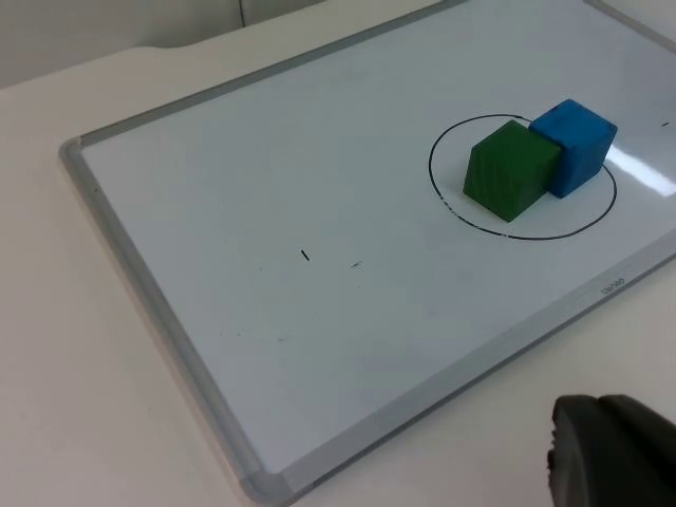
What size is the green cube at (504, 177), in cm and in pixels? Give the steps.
Actual span ≈ 6.6 cm
Endpoints: (487, 208), (531, 132)
Span in pixels = √((531 − 487)² + (208 − 132)²) = 88 px
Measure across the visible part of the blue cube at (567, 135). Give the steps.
Actual span ≈ 6.7 cm
Endpoints: (550, 110), (594, 176)
Span in pixels = √((594 − 550)² + (176 − 110)²) = 79 px
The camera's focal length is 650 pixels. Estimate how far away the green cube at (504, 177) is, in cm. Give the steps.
Depth = focal length × actual span / span in pixels = 650 × 6.6 / 88 = 48.8 cm
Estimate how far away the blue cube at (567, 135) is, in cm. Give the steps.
Depth = focal length × actual span / span in pixels = 650 × 6.7 / 79 = 55.1 cm
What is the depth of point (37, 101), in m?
0.633
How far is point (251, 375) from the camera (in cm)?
43.1
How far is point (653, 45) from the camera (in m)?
0.674
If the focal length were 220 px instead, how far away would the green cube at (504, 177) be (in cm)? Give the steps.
Depth = focal length × actual span / span in pixels = 220 × 6.6 / 88 = 16.5 cm
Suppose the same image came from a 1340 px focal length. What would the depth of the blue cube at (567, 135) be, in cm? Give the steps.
Depth = focal length × actual span / span in pixels = 1340 × 6.7 / 79 = 113.6 cm
